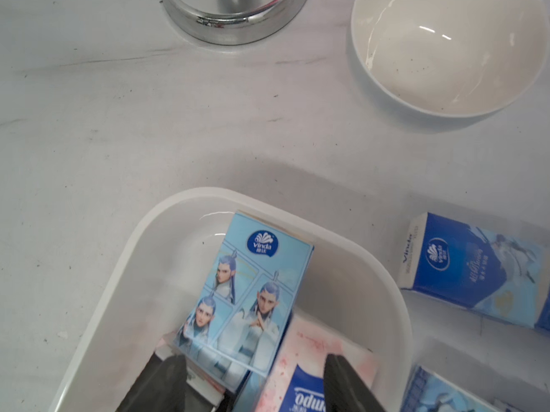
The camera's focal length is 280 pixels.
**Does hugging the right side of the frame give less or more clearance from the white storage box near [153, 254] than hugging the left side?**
more

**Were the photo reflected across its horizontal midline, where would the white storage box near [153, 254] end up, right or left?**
left

